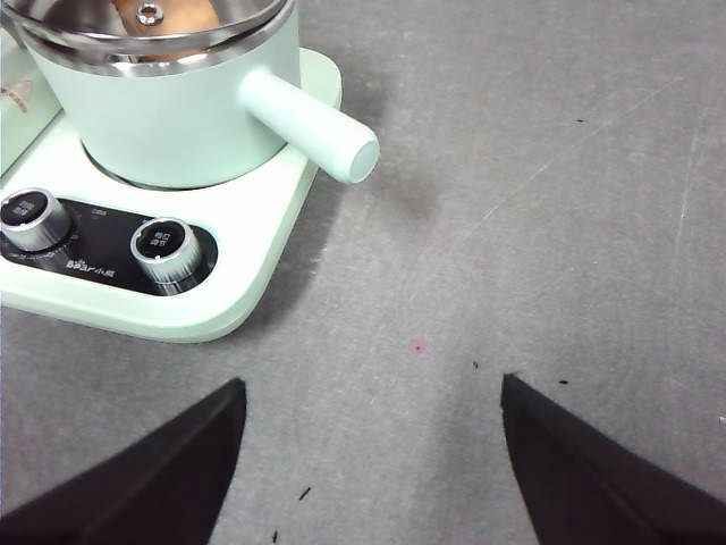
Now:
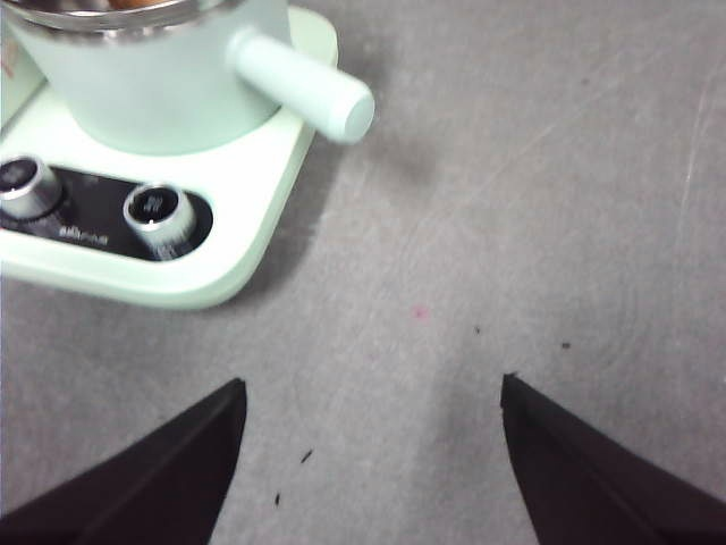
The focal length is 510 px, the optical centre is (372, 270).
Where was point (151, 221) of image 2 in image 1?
[158, 257]
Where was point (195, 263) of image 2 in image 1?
[199, 297]
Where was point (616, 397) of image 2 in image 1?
[614, 435]
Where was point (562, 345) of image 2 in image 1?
[559, 382]
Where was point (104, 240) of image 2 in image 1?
[111, 274]
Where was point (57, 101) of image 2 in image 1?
[69, 133]
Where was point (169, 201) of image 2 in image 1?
[176, 236]
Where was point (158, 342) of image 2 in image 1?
[159, 374]
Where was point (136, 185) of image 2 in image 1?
[145, 219]
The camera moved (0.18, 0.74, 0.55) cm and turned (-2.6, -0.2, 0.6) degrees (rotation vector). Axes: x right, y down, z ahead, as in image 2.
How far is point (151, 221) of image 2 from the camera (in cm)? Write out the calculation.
Match in image 1: (158, 257)
Lens distortion: small
With the camera's turn undone = (158, 257) rotated by (2.6, 0.2, -0.6) degrees = (159, 236)
Disparity in y = 236 − 221 = 15 px
Pixels from centre = 236 − 270 = -34 px
Depth = (focal length × move down − pixels from centre × move ahead) / disparity = (510 × 0.74 − (-34) × 0.55) / 15 = (377.4 − (-18.7)) / 15 = 396.1 / 15 = 26.4 cm
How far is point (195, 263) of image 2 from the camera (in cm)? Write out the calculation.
Match in image 1: (199, 297)
Lens distortion: small
With the camera's turn undone = (199, 297) rotated by (2.6, 0.2, -0.6) degrees = (201, 276)
Disparity in y = 276 − 263 = 13 px
Pixels from centre = 276 − 270 = 6 px
Depth = (focal length × move down − pixels from centre × move ahead) / disparity = (510 × 0.74 − 6 × 0.55) / 13 = (377.4 − 3.3) / 13 = 374.1 / 13 = 28.8 cm
